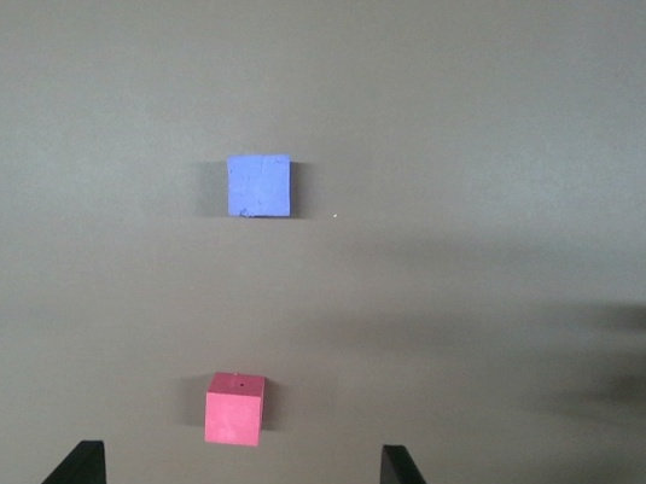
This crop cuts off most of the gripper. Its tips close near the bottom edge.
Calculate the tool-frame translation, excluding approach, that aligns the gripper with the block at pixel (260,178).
3 millimetres left, 151 millimetres up

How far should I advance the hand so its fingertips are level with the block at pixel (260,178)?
~314 millimetres

